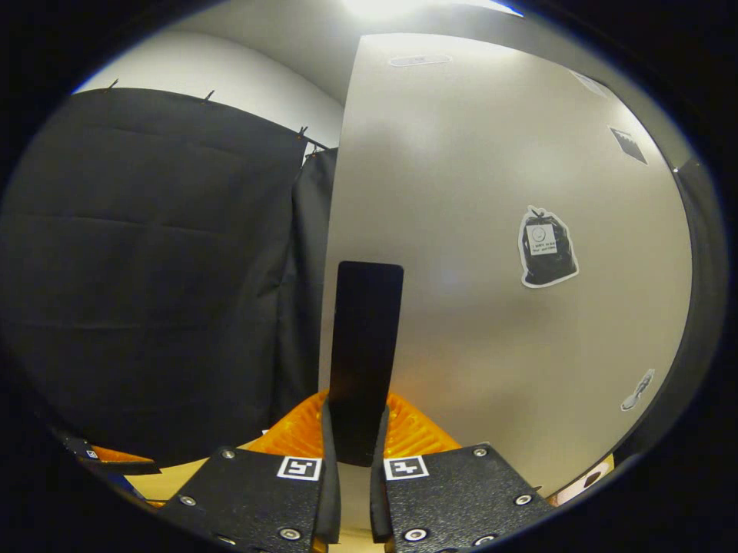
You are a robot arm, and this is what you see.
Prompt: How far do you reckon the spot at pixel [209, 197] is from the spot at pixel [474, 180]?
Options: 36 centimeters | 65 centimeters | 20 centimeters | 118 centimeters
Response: 65 centimeters

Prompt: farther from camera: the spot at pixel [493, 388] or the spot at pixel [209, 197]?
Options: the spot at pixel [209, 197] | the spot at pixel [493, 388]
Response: the spot at pixel [209, 197]

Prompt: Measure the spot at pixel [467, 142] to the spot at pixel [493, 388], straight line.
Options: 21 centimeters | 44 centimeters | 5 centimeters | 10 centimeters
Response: 21 centimeters

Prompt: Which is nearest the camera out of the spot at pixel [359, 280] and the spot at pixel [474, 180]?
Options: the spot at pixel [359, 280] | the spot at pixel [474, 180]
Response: the spot at pixel [359, 280]

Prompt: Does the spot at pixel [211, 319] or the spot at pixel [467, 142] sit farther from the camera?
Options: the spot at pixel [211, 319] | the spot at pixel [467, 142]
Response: the spot at pixel [211, 319]

